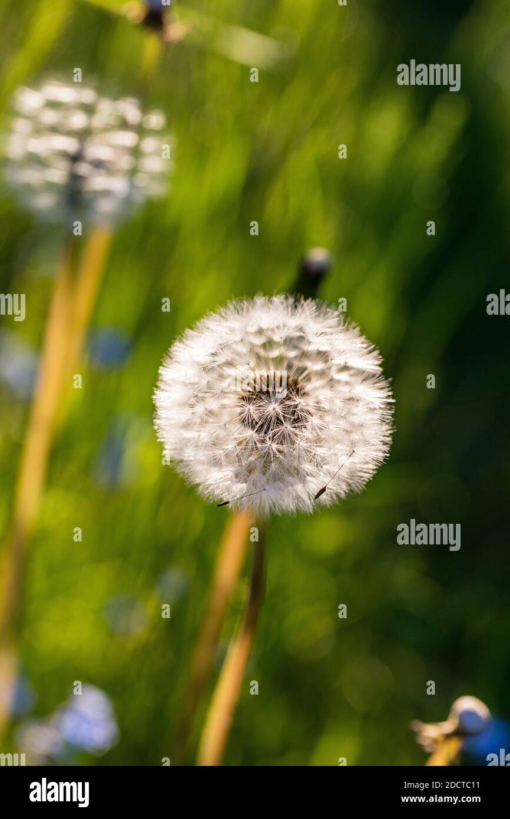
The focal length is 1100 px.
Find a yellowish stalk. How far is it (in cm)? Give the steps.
Location: (211, 623)
Endpoints: (174, 762), (243, 512)
Size in pixels = sqrt((243 - 174)^2 + (762 - 512)^2) = 259 px
Physical size ≈ 5.7 cm
Distance = focal length * physical size / size in pixels = 1100 * 5.7 / 259 = 24.2 cm
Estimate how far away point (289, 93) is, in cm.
35.4
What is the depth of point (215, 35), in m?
0.34
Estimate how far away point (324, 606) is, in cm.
33.2
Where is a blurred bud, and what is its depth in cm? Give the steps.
Location: (313, 271)
Endpoints: (301, 295), (323, 247)
Size in pixels = sqrt((323 - 301)^2 + (295 - 247)^2) = 53 px
Physical size ≈ 1.1 cm
Distance = focal length * physical size / size in pixels = 1100 * 1.1 / 53 = 22.8 cm
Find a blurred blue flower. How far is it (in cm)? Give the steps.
Location: (88, 720)
Endpoints: (71, 695), (106, 750)
Size in pixels = sqrt((106 - 71)^2 + (750 - 695)^2) = 65 px
Physical size ≈ 1.6 cm
Distance = focal length * physical size / size in pixels = 1100 * 1.6 / 65 = 27.1 cm
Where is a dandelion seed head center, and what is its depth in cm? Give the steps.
Location: (274, 411)
Endpoints: (239, 417), (307, 406)
Size in pixels = sqrt((307 - 239)^2 + (417 - 406)^2) = 69 px
Physical size ≈ 1.4 cm
Distance = focal length * physical size / size in pixels = 1100 * 1.4 / 69 = 22.3 cm
